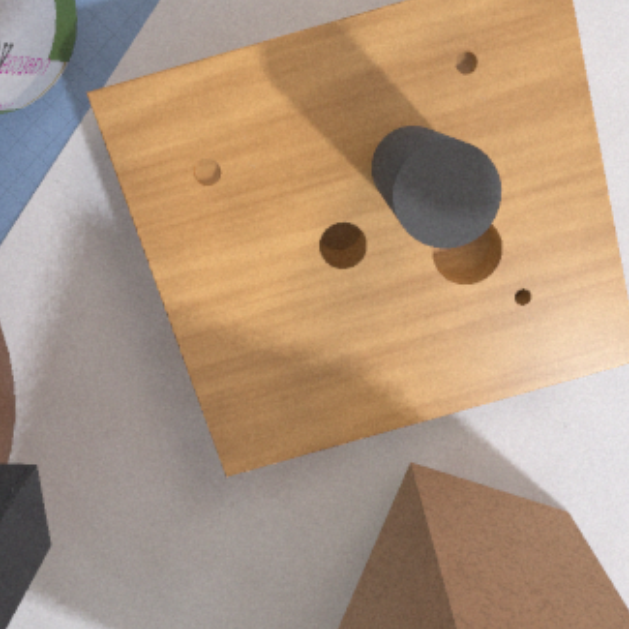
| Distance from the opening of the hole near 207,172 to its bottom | 3 mm |
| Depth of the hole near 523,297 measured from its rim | 10 mm |
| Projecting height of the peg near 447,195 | 55 mm |
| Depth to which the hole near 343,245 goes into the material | 26 mm |
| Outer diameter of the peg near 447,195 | 25 mm |
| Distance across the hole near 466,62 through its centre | 7 mm |
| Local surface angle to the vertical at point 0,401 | 4° |
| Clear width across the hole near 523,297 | 6 mm |
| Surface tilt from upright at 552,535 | 0° |
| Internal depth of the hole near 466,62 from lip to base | 5 mm |
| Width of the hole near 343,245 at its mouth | 15 mm |
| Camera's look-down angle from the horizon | 72° |
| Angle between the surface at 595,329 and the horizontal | 0° |
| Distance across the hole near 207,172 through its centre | 8 mm |
